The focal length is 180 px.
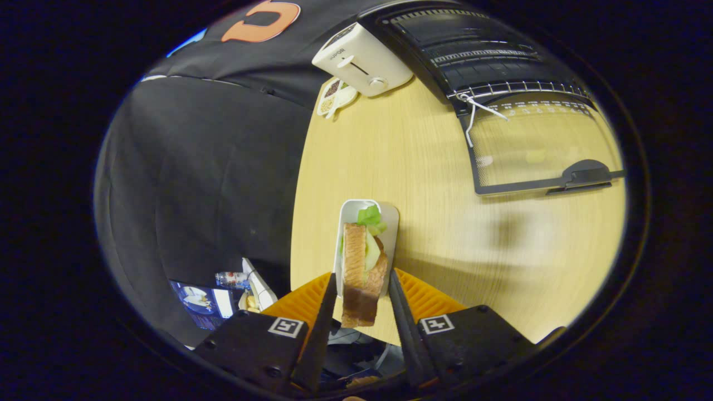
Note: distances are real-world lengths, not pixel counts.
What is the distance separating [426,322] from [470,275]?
5.62 inches

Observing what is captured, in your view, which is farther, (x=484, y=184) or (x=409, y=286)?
(x=484, y=184)

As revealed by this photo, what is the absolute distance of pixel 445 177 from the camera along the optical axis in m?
0.21

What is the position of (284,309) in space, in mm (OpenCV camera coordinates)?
(-46, 73, 81)

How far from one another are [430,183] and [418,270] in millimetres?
134

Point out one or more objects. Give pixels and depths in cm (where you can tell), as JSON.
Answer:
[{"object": "small white tray", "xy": [350, 214]}, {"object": "table", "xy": [424, 167], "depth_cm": 23.6}]

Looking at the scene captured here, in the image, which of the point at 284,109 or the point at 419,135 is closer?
the point at 419,135

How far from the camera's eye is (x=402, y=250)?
23.4 centimetres

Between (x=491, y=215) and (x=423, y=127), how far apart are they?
181mm

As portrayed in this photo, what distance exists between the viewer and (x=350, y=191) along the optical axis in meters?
0.32

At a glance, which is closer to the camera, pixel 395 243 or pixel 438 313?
pixel 438 313

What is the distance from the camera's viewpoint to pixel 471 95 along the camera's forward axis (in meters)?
0.15

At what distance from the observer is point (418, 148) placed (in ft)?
0.81

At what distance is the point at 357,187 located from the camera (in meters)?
0.31

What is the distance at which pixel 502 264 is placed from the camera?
141 mm

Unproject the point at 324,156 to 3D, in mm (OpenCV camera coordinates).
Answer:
(-87, -124, 401)

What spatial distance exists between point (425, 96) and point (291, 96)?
71.8 cm

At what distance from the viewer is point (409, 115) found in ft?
0.88
